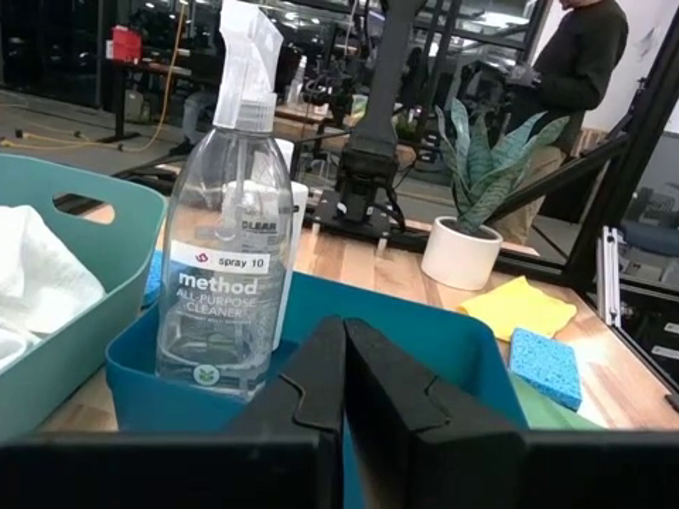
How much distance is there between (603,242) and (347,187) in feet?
1.293

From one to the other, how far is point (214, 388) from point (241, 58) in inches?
7.52

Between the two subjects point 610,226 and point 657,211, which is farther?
point 657,211

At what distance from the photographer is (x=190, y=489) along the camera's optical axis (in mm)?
34

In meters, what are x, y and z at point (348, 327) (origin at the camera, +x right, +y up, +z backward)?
(0.002, -0.015, -0.098)

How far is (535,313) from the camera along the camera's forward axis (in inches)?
24.48

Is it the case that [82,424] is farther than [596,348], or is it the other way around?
[596,348]

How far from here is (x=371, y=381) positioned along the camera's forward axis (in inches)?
3.01

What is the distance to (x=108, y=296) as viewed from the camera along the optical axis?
0.289 metres

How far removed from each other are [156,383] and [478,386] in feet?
0.836

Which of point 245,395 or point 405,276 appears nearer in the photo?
point 245,395

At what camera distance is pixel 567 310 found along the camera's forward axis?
2.140 ft

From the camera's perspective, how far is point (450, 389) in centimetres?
7.0

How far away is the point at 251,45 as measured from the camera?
222 mm

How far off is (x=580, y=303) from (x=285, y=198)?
0.605 meters

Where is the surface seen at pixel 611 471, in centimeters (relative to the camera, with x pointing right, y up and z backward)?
(2.1, -1.7, -3.7)

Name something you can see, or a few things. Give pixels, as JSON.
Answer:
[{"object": "clear bottle", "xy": [225, 283]}]

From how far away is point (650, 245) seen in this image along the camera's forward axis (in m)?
3.084
